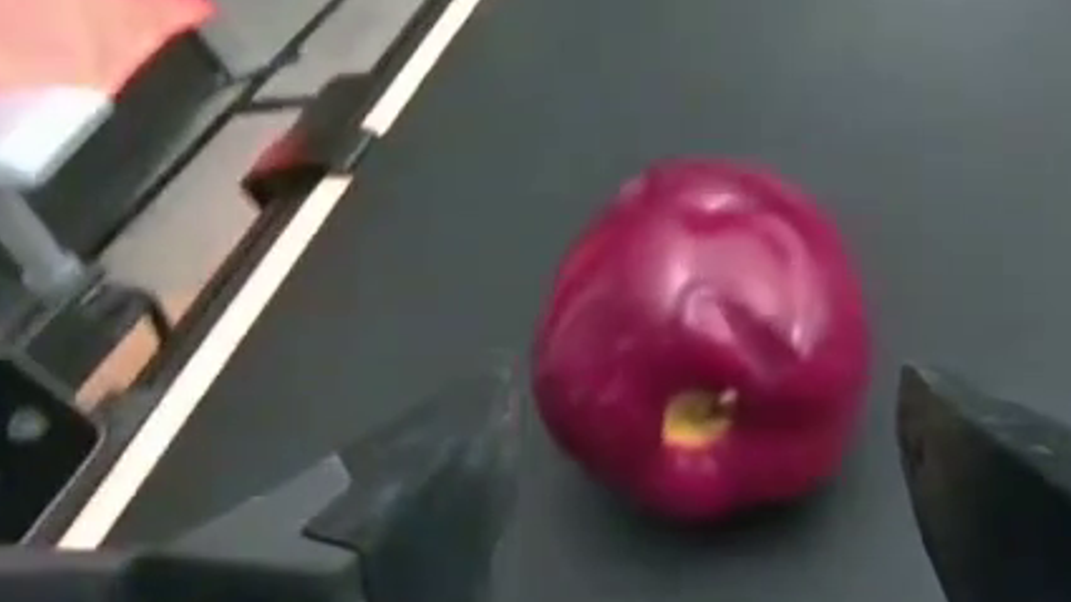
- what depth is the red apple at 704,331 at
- 0.148 meters
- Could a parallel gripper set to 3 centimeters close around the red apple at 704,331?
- no
